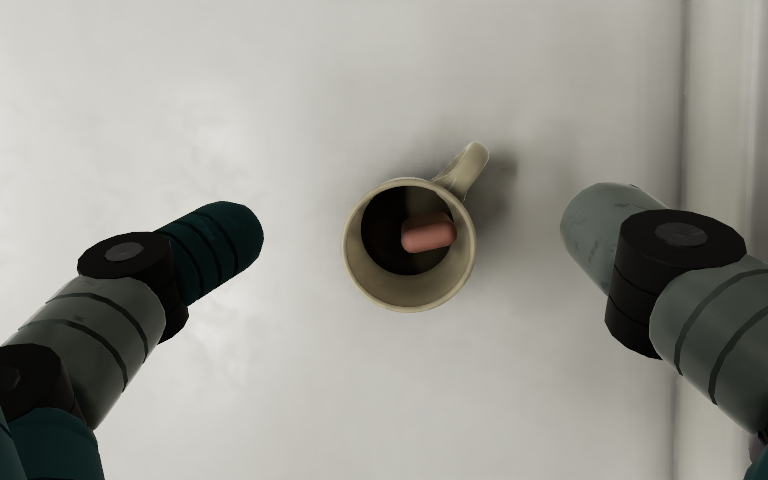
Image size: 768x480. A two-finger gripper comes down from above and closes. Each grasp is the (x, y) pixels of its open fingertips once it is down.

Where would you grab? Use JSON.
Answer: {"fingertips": [[345, 201], [480, 246]]}

